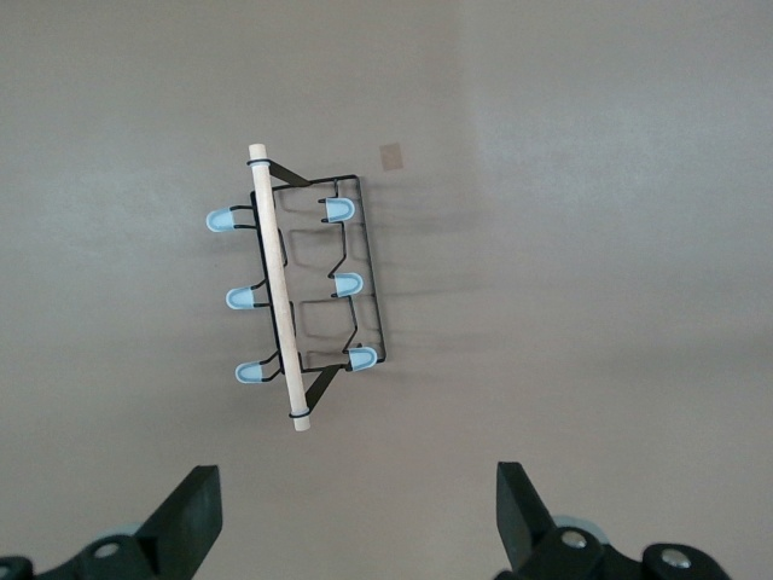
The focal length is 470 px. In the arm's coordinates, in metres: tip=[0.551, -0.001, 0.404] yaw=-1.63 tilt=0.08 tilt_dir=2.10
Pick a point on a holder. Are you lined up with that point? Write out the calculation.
Holder: at (303, 291)
Where the gripper would land: (405, 300)
Error right in the picture ≈ -0.125 m
Error up in the picture ≈ 0.013 m
Picture right, in the arm's axes = (cos(yaw), sin(yaw)) = (cos(-1.63), sin(-1.63)) = (-0.059, -0.998)
Picture up, in the arm's axes = (-sin(yaw), cos(yaw)) = (0.998, -0.059)
Move = error right · picture right + error up · picture up = -0.125 · (-0.059, -0.998) + 0.013 · (0.998, -0.059) = (0.020, 0.124) m
Goal = tip + move = (0.551, -0.001) + (0.020, 0.124) = (0.571, 0.123) m
Distance to move = √(0.020² + 0.124²) = 0.126 m
Lined up (within 0.02 m)? 0.126 ≥ 0.02, so no
